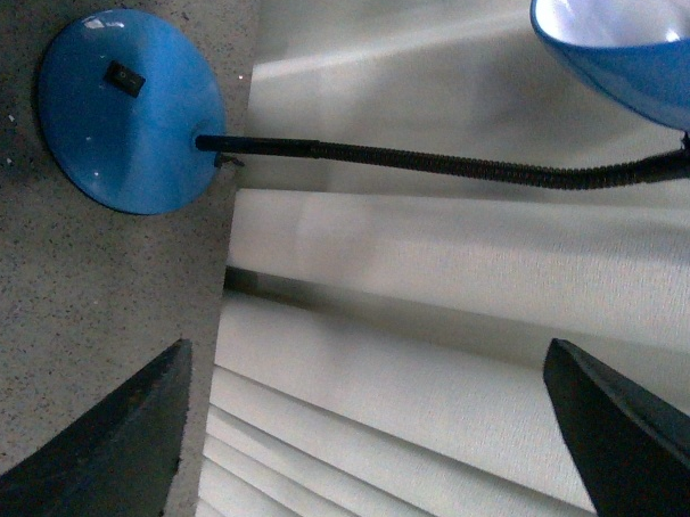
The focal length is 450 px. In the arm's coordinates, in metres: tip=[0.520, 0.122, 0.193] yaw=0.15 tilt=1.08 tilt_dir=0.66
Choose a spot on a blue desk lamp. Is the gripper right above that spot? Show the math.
Blue desk lamp: at (133, 111)
Where the gripper would land: left of the picture
Offset right in the picture ≈ 0.104 m
Offset up in the picture ≈ 0.098 m
Picture right, in the arm's axes = (cos(yaw), sin(yaw)) = (cos(0.15), sin(0.15)) = (0.989, 0.149)
Picture up, in the arm's axes = (-sin(yaw), cos(yaw)) = (-0.149, 0.989)
Move = offset right · picture right + offset up · picture up = 0.104 · (0.989, 0.149) + 0.098 · (-0.149, 0.989) = (0.088, 0.112) m
Goal = tip + move = (0.520, 0.122) + (0.088, 0.112) = (0.608, 0.234) m
Length of the move = √(0.088² + 0.112²) = 0.142 m
Lined up (within 0.02 m)? 0.142 ≥ 0.02, so no
